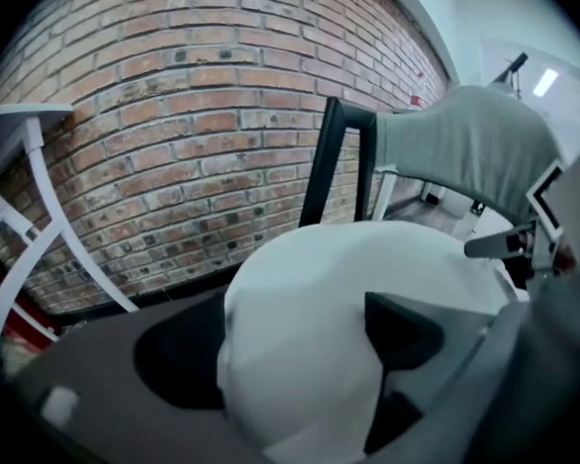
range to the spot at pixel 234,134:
33.9 centimetres
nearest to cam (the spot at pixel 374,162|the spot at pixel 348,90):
The spot at pixel 374,162
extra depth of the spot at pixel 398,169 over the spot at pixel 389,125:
5.3 centimetres
